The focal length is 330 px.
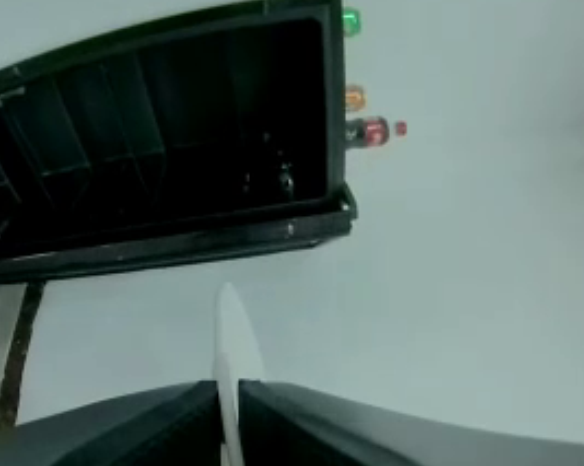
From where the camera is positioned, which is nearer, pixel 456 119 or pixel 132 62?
pixel 132 62

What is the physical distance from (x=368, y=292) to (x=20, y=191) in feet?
3.214

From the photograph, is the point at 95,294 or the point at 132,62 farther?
the point at 95,294

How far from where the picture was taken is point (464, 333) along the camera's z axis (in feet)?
2.666

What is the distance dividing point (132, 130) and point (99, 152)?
0.398 ft

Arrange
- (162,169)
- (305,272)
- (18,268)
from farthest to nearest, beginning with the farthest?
(305,272) > (162,169) > (18,268)

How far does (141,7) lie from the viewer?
2.020 feet

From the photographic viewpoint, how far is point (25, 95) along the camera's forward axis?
2.064 feet

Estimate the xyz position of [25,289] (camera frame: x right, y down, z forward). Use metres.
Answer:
(-0.967, 0.226, 0.968)

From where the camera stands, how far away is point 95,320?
901 millimetres

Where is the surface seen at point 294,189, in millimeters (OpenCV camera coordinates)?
(5, -85, 646)

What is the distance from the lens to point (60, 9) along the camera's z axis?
564mm

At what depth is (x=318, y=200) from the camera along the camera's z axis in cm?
63.0

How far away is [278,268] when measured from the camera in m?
0.956

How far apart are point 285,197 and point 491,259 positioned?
665 millimetres

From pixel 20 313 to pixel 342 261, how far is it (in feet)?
3.652

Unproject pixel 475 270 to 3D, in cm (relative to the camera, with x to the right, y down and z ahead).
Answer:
(51.9, 10.7, 90.2)

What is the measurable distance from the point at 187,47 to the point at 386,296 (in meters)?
0.795

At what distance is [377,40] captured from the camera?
77.4cm

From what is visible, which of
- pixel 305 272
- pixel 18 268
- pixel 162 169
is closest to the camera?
pixel 18 268

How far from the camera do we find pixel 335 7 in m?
0.420

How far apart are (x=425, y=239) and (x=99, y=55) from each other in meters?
0.923

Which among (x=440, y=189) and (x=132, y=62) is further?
(x=440, y=189)
